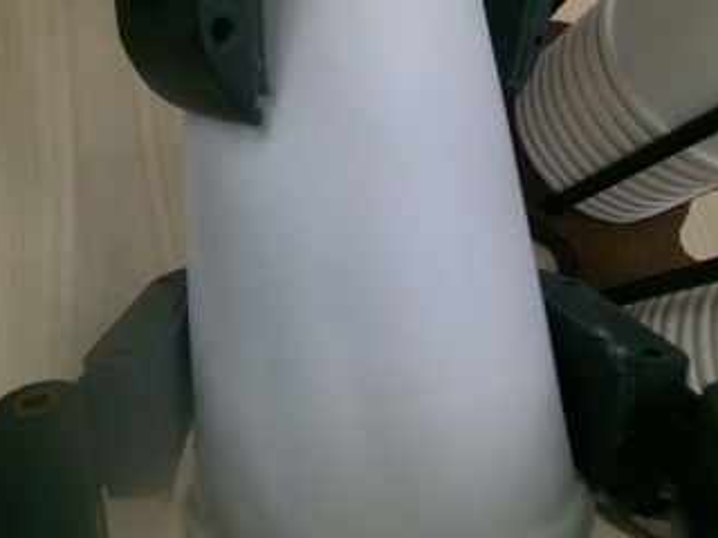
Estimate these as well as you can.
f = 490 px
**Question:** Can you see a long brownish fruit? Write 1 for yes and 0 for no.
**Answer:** 0

